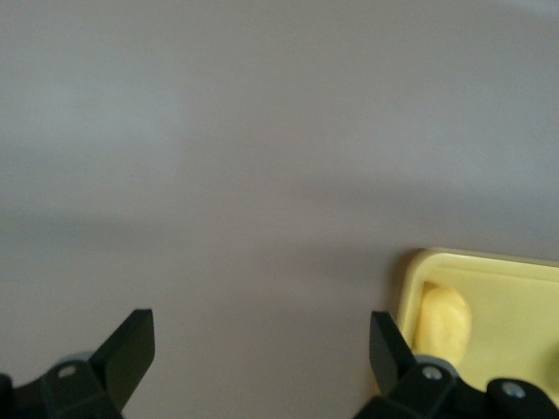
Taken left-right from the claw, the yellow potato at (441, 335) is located 19 centimeters right.
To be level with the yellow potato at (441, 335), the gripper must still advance 25 centimeters.
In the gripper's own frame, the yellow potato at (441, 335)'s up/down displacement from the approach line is 13 centimeters down.
